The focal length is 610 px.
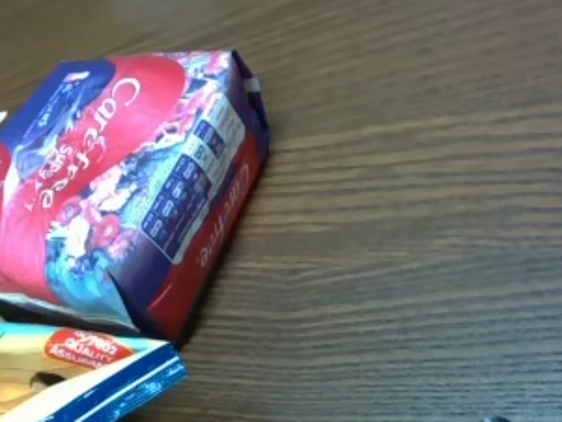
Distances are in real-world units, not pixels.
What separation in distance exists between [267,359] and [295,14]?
0.214 m

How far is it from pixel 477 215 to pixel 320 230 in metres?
0.060

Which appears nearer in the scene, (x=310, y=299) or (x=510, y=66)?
(x=310, y=299)

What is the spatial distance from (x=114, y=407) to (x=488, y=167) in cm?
17.1

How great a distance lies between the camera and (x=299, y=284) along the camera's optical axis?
24.9 cm

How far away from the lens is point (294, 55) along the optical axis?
339 millimetres

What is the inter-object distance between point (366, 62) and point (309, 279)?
12.5 cm

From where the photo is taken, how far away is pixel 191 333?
0.251m

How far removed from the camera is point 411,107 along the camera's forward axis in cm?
28.8

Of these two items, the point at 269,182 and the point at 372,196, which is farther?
the point at 269,182

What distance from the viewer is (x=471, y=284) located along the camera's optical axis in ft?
0.748

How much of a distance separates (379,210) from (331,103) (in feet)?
0.236

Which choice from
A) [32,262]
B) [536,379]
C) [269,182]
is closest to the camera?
[536,379]

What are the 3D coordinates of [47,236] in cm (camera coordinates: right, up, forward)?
(-9.1, -1.0, 22.6)

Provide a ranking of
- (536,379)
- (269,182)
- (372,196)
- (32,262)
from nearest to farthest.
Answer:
(536,379) → (32,262) → (372,196) → (269,182)

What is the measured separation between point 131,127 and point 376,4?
0.164 metres

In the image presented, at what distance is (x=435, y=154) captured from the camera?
0.267 meters

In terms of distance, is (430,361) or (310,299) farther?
(310,299)

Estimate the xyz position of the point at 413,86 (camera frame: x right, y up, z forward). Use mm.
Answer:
(59, 57, 295)

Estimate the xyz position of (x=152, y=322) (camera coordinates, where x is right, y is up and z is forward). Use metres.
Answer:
(-0.049, -0.042, 0.224)

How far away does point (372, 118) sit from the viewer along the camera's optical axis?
0.292 metres

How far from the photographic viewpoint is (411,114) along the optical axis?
0.285m

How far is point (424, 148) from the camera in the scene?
272mm
